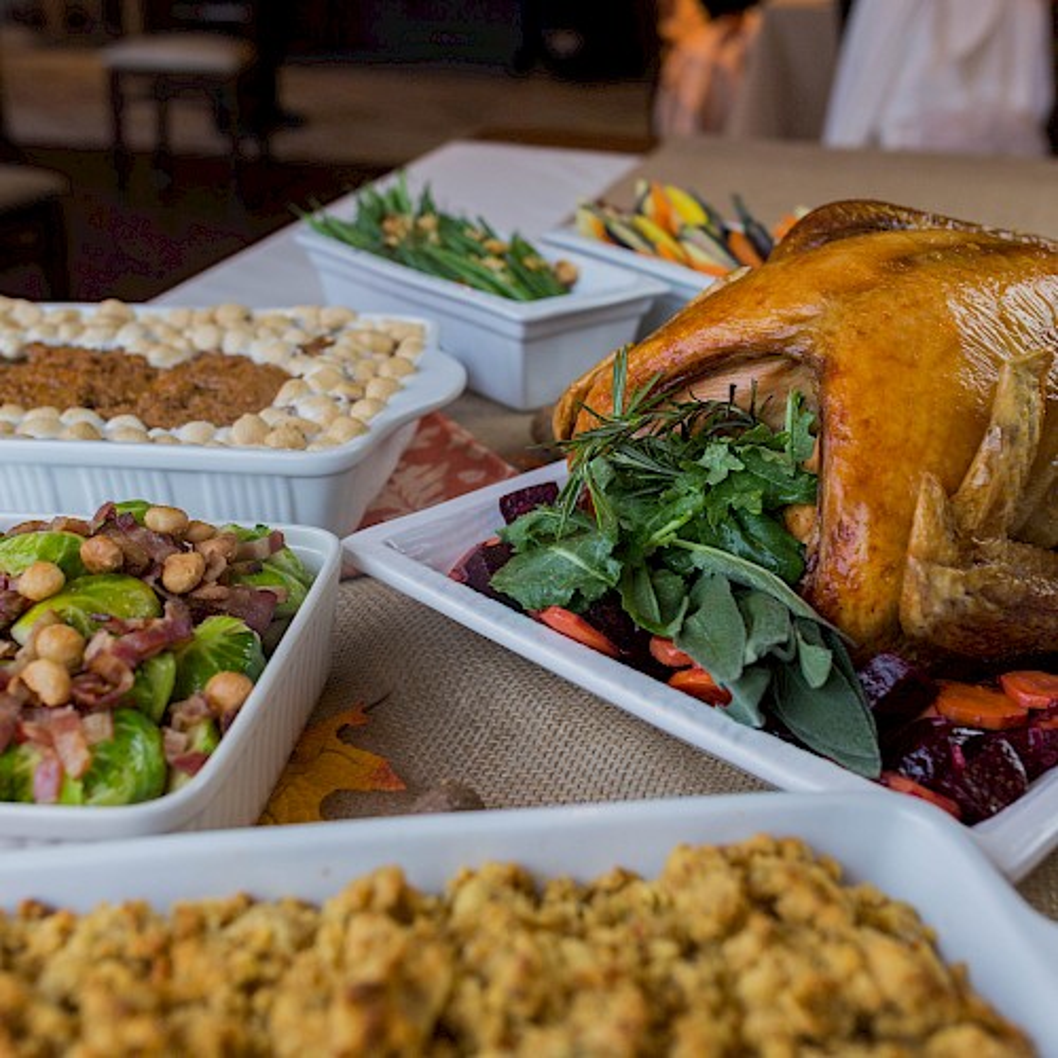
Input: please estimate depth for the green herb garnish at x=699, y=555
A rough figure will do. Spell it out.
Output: Eighty-three centimetres
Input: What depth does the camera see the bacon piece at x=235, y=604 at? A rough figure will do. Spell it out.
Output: Seventy-eight centimetres
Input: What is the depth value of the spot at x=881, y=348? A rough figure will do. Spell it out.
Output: Eighty-three centimetres
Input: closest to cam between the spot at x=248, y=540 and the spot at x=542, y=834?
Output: The spot at x=542, y=834
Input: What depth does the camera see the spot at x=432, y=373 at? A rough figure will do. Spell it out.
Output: One hundred three centimetres
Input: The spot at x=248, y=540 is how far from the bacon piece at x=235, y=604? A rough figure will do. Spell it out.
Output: Six centimetres
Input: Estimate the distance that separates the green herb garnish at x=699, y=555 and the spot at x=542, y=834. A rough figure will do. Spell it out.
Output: Nineteen centimetres
